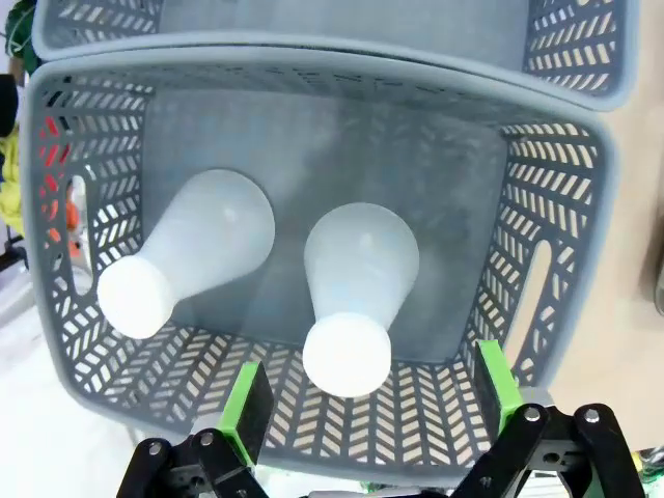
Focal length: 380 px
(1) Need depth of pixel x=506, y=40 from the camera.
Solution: About 22.1 cm.
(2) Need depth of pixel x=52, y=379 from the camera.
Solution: About 106.6 cm.
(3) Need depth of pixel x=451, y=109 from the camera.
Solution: About 20.9 cm.
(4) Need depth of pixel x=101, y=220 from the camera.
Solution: About 24.0 cm.
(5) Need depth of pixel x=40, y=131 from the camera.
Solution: About 16.4 cm.
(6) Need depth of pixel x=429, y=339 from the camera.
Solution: About 30.6 cm.
